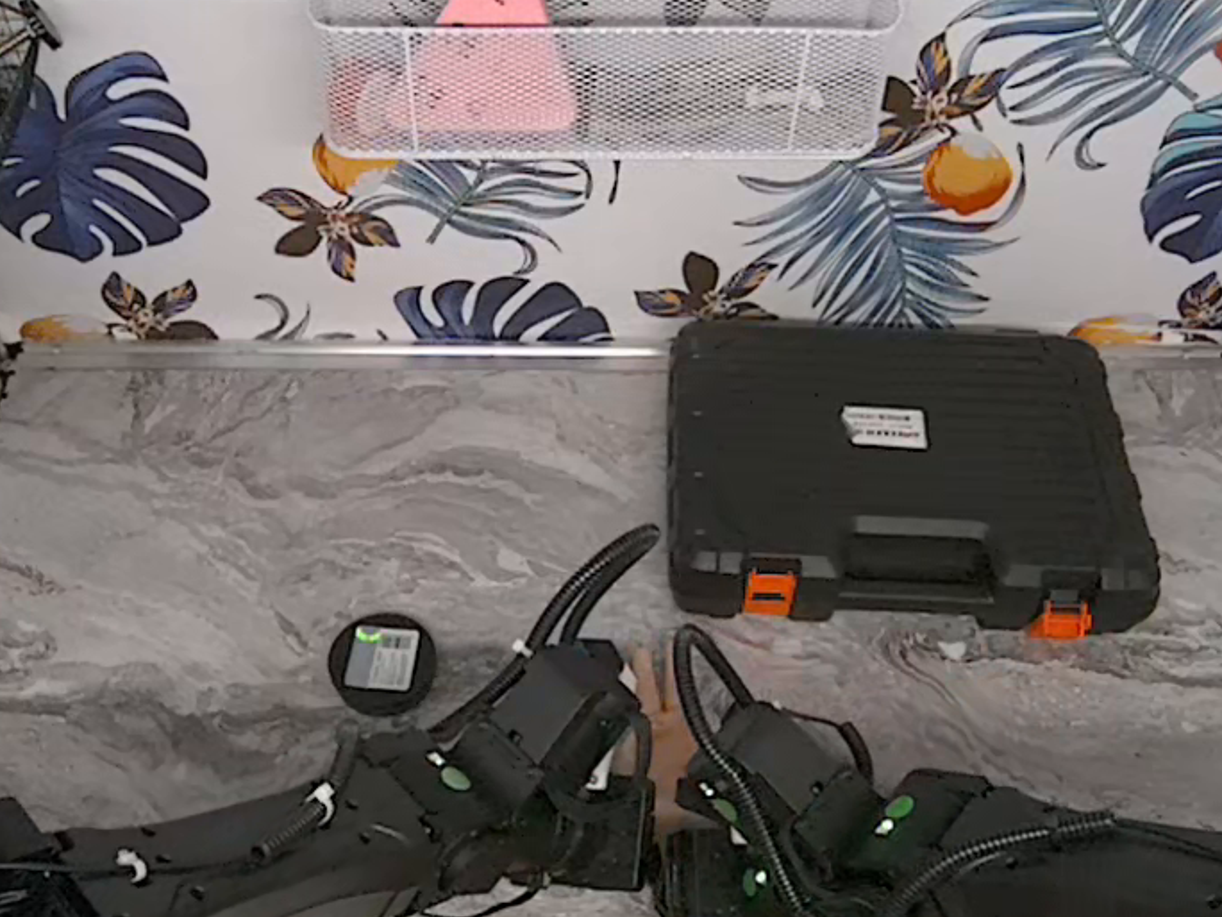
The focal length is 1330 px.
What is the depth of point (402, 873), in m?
0.602
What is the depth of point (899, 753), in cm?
99.5
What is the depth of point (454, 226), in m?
1.183
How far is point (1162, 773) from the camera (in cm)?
97.7
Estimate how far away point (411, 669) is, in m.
1.008
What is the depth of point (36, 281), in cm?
122.6
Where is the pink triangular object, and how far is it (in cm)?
(492, 68), 88.9 cm
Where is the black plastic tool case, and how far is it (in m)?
(951, 474), 1.065 m
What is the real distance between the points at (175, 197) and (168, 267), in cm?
8.0
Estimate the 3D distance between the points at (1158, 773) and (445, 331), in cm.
72.3
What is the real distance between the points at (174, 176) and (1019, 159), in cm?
71.5
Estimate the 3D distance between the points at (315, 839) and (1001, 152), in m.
0.839
